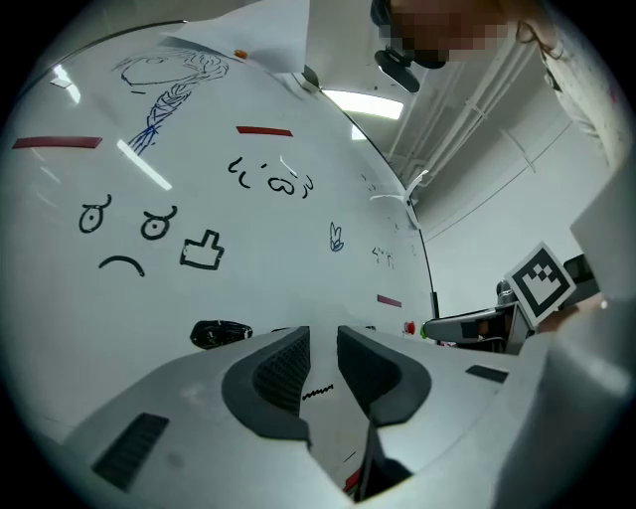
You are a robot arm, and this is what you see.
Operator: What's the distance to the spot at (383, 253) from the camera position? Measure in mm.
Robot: 262 millimeters, roughly.
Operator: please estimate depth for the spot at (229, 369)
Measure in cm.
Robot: Approximately 5.1 centimeters.
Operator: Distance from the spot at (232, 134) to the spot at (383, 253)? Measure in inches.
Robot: About 10.8 inches apart.
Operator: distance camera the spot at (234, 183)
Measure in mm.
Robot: 103 millimeters.
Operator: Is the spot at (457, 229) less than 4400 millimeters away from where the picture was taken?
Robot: Yes.
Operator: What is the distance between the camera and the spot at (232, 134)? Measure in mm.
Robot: I'd estimate 108 millimeters.
